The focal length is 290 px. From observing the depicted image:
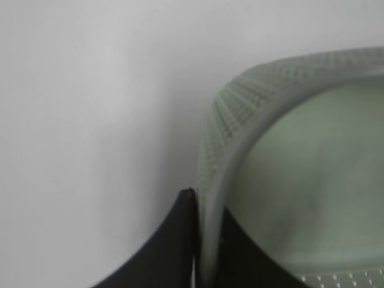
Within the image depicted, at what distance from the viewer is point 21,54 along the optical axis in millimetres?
218

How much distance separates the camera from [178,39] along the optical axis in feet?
0.729

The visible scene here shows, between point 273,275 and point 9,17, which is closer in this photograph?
point 273,275

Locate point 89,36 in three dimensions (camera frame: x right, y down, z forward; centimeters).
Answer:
(-7.7, -7.3, 21.8)

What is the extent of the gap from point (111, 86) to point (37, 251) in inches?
6.05

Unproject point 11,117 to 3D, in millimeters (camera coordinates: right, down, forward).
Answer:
(-139, -14, 227)

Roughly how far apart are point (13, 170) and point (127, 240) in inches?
4.24

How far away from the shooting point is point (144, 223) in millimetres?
251

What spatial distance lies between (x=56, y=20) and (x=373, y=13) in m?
0.236

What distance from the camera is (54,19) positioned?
215 mm

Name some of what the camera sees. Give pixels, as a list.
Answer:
- basket wall (240, 120)

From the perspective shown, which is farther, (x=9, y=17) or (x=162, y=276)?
(x=9, y=17)

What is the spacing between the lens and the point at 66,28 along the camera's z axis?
0.709 ft

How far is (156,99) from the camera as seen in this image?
0.230 meters

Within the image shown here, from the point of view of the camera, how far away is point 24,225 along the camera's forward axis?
245mm

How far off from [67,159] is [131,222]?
2.90 inches

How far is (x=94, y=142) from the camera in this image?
235 mm

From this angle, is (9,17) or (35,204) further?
(35,204)
